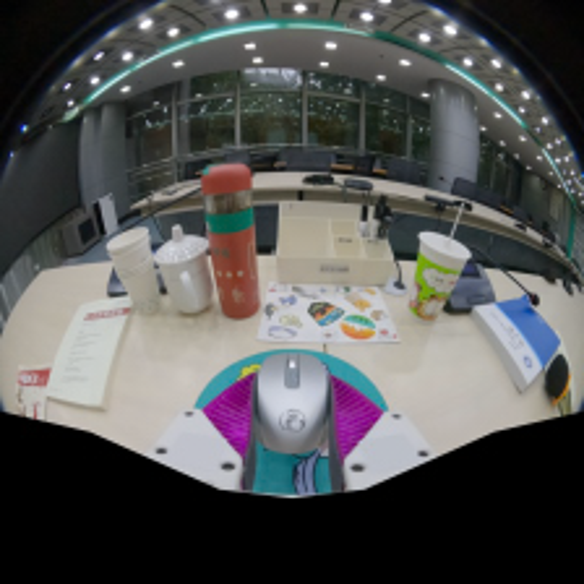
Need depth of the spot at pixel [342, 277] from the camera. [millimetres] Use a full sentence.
From where the picture was taken, the spot at pixel [342, 277] is about 419mm away.
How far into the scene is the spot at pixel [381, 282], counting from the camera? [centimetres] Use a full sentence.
The depth of the spot at pixel [381, 282] is 42cm.
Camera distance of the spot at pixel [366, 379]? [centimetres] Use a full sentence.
The spot at pixel [366, 379] appears at a camera distance of 26cm.
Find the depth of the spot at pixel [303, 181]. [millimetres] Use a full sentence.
The camera sees the spot at pixel [303, 181] at a depth of 1375mm.
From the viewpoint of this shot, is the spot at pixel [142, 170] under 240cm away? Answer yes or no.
No
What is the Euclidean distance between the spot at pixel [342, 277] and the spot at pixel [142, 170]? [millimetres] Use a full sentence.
The vector from the spot at pixel [342, 277] to the spot at pixel [142, 170] has a length of 5387mm.
